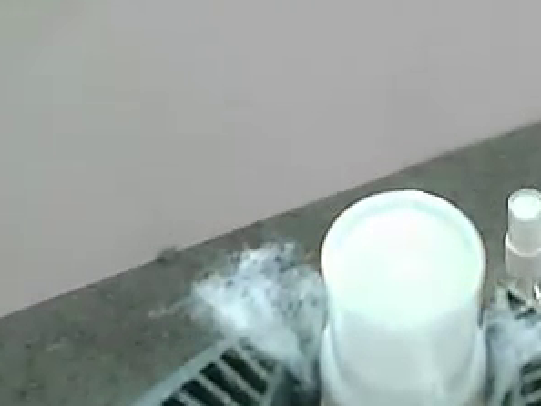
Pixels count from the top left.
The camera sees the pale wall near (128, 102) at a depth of 505 mm.
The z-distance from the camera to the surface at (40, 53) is 462 mm.
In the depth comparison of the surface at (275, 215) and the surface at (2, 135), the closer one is the surface at (2, 135).
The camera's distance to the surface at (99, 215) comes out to 539 mm.
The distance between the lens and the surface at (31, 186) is 504 mm.
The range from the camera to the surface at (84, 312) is 541 mm.
